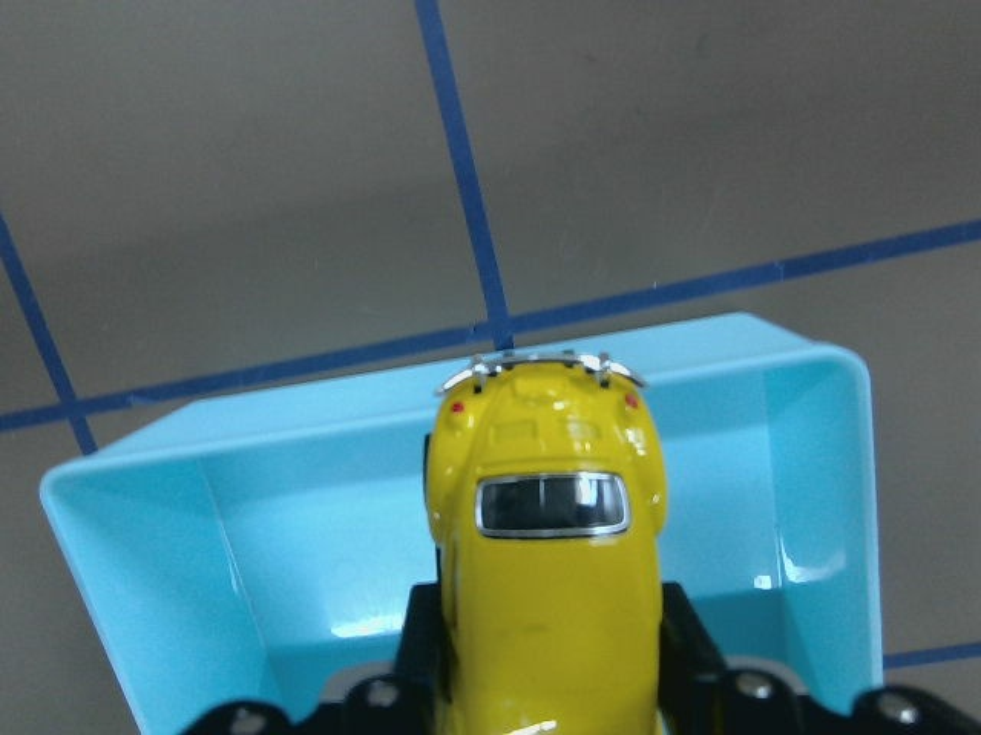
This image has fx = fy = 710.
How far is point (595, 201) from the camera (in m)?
0.337
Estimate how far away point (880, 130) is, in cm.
31.9
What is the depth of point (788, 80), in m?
0.316
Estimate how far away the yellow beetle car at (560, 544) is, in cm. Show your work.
Actual span ≈ 4.1 cm
Edge pixels: (436, 544), (655, 544)
Span in the image = 655 − 436 = 219 px
Depth = focal length × actual span / span in the image = 710 × 4.1 / 219 = 13.3 cm
